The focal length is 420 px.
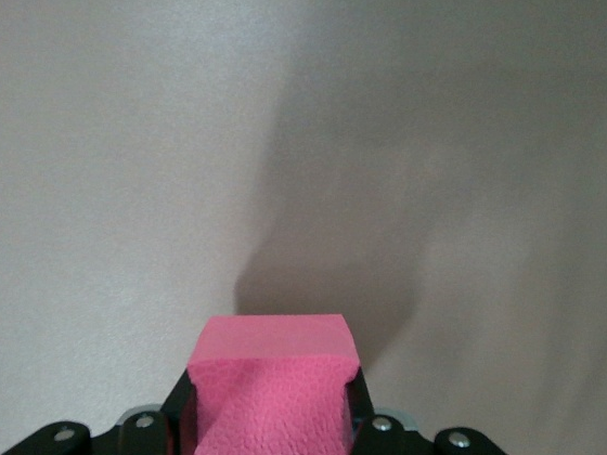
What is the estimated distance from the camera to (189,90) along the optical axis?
0.189 metres

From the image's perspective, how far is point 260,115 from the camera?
192mm

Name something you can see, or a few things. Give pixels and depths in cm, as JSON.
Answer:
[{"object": "block", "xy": [271, 351], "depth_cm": 14.0}]

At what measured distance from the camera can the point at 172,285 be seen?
0.203 meters

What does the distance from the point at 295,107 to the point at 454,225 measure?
9.4 centimetres

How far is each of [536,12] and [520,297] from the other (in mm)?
132

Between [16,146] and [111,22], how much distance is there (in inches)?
2.79

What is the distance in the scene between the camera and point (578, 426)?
0.720 feet

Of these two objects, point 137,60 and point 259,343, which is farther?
point 137,60

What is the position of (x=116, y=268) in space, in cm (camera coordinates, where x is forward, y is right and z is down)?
(20.0, -9.0, 2.0)

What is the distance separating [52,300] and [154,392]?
0.068 m

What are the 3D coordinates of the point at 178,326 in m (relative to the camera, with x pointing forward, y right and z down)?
(0.206, -0.062, 0.049)

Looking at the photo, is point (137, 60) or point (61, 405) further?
point (61, 405)

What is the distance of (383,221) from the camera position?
0.659 feet

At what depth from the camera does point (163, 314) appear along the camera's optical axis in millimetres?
205

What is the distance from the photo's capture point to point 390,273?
8.06 inches

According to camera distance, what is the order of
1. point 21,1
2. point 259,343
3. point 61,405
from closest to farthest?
point 259,343
point 21,1
point 61,405

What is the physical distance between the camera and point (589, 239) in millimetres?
205
